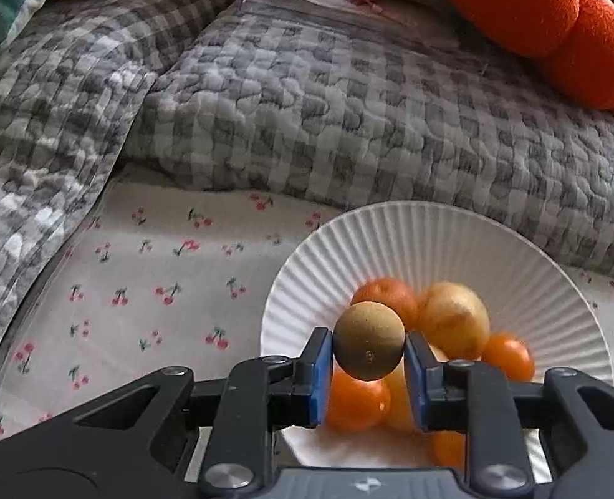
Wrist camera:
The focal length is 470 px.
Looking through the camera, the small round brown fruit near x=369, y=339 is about 14 centimetres away.
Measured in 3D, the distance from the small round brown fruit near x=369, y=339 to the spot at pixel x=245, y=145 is 21 centimetres.
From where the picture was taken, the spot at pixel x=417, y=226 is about 29 centimetres away.
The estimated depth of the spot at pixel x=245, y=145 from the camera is 32 centimetres.
